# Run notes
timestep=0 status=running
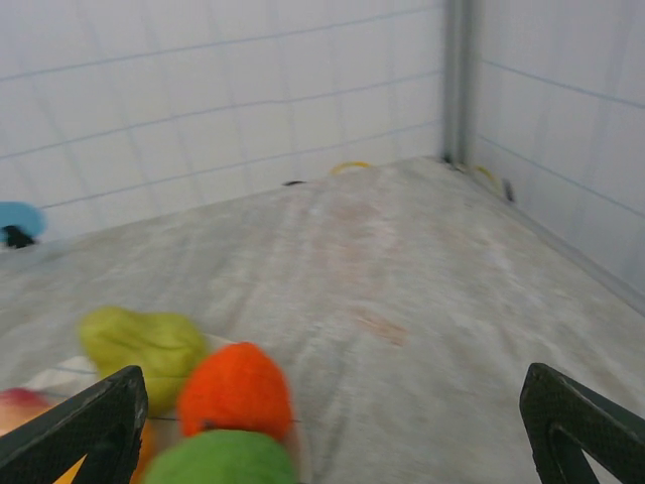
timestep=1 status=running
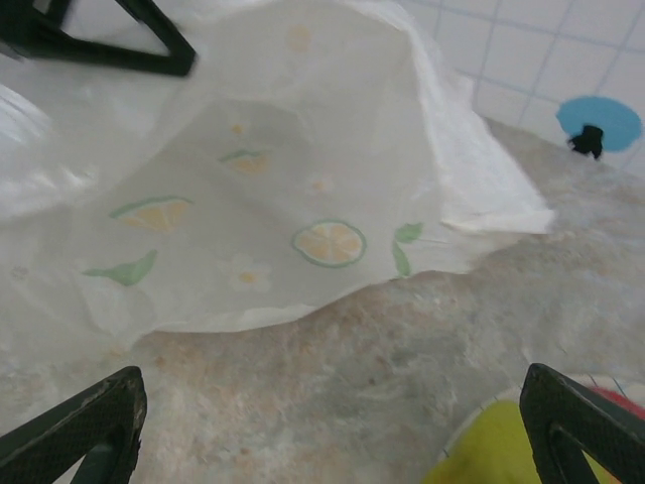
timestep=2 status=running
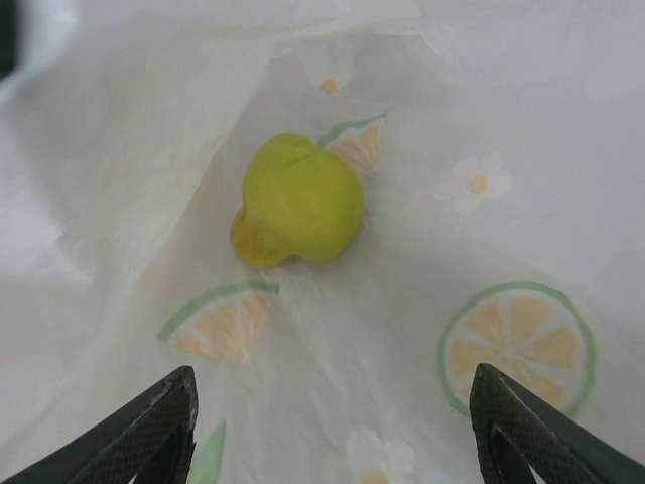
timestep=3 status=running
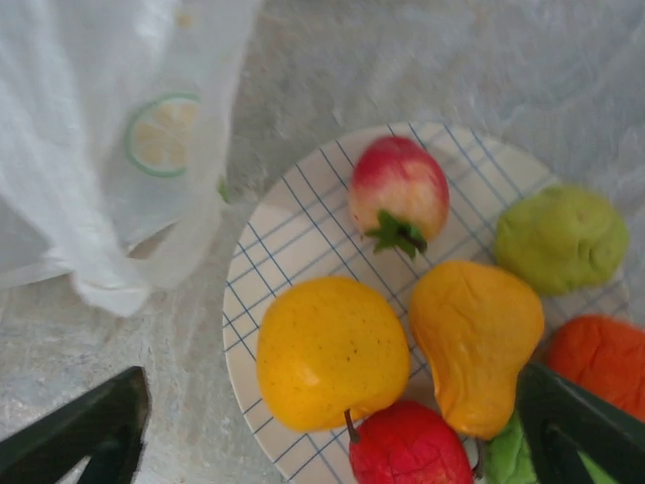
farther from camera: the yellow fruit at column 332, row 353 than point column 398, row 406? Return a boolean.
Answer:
false
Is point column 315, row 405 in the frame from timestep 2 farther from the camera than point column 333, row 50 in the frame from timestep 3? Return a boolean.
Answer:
false
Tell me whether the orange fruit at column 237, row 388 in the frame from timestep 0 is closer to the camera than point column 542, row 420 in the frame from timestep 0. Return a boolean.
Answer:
false
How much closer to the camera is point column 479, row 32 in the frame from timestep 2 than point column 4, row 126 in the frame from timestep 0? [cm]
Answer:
17.0 cm
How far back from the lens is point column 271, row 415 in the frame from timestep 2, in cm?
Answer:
20.3 cm
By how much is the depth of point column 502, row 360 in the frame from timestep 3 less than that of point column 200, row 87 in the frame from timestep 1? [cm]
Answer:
6.2 cm
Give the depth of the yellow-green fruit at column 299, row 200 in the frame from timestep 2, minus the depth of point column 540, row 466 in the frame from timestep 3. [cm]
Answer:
13.4 cm
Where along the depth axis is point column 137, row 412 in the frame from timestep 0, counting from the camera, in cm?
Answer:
9.1 cm
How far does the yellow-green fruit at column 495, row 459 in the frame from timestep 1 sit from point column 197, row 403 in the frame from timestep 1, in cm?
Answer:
18.4 cm
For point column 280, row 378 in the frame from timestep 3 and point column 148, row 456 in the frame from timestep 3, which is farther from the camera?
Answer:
point column 148, row 456 in the frame from timestep 3
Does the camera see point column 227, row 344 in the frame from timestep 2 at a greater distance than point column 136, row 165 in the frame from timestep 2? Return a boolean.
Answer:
false
